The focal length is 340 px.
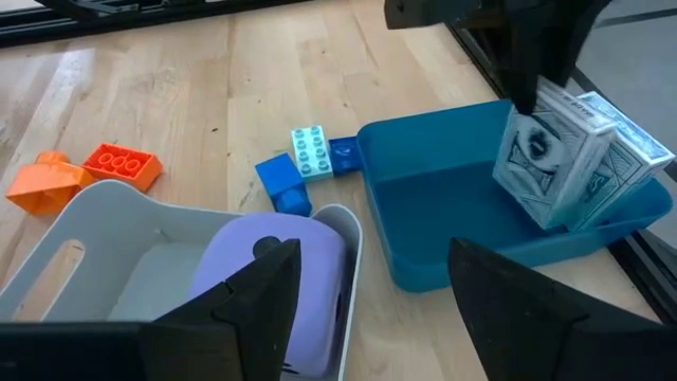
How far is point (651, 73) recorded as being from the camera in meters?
1.704

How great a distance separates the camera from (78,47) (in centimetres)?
49.8

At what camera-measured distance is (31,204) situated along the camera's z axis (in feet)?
1.022

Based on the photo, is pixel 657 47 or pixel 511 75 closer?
pixel 511 75

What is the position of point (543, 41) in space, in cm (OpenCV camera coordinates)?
(13.6, -10.1, 22.8)

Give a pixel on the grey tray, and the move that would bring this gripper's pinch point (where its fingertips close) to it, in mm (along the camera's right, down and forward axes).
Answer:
(128,249), offset (-177, 26, 159)

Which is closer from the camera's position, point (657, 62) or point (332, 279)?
point (332, 279)

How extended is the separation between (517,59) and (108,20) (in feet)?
1.865

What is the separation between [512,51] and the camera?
20.9 centimetres

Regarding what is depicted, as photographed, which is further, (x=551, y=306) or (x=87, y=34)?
(x=87, y=34)

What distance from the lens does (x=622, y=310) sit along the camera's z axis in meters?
0.061

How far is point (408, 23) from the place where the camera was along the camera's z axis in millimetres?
184

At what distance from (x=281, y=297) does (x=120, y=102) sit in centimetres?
44.0

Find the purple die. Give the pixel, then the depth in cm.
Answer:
[323,271], 18.2 cm

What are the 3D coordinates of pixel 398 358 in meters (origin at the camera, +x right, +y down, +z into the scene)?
(0.039, 0.113, 0.232)

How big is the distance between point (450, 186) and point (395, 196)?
0.169 ft

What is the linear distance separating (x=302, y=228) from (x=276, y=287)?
0.122 metres

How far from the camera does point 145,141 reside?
1.220ft

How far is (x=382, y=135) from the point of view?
28.2 centimetres
